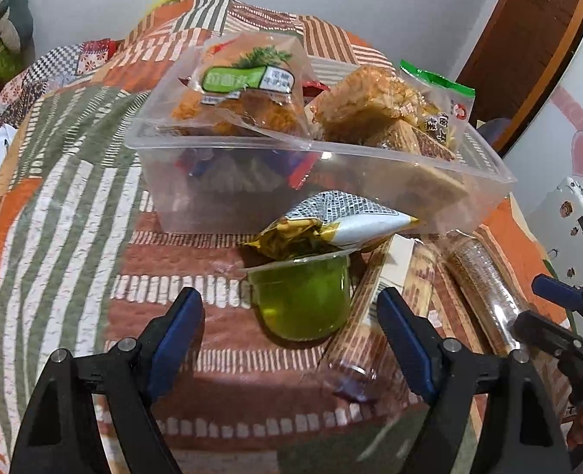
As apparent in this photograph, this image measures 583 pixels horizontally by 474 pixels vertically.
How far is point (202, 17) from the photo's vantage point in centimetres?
37.3

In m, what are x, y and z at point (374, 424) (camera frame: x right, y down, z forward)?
(0.040, 0.092, 0.101)

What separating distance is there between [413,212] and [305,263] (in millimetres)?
104

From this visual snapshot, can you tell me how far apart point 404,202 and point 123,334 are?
180 millimetres

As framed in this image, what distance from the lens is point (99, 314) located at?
0.113 m

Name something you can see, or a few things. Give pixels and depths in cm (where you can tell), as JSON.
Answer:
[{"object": "clear snack box", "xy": [321, 183]}, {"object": "bed quilt", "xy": [53, 200]}, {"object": "green jelly cup", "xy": [301, 298], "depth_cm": 11.1}]

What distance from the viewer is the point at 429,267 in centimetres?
14.9

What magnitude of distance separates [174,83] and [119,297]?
13.4 centimetres

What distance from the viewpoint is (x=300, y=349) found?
0.127 meters

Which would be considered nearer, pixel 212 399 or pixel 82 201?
pixel 212 399

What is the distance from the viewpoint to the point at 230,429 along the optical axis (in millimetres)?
94

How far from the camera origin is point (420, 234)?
197mm

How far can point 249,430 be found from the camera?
0.311ft

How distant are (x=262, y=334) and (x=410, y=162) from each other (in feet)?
0.385

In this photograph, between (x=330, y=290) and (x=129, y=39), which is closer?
(x=330, y=290)

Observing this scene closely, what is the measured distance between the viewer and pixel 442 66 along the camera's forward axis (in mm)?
1582

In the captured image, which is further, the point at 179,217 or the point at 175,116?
the point at 179,217

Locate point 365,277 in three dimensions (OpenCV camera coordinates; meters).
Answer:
(0.041, 0.022, 0.141)
